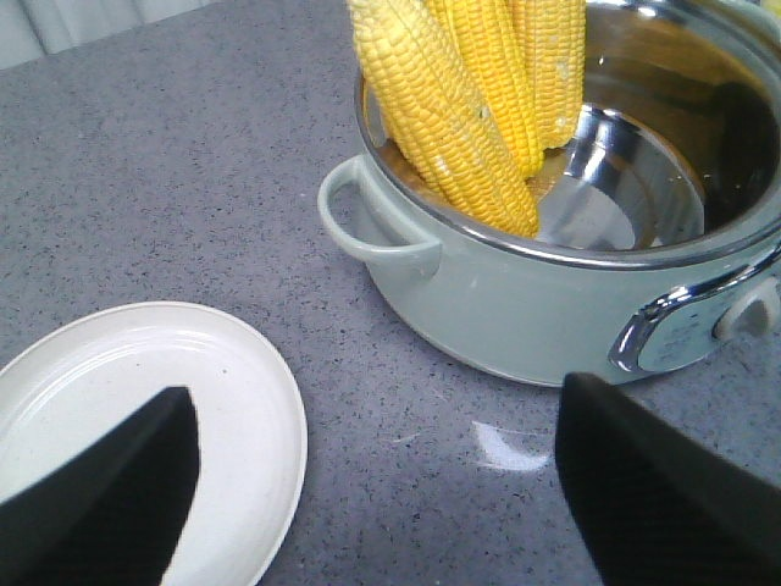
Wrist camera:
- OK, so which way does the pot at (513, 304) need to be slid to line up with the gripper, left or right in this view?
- left
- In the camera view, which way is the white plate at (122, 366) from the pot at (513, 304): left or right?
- left
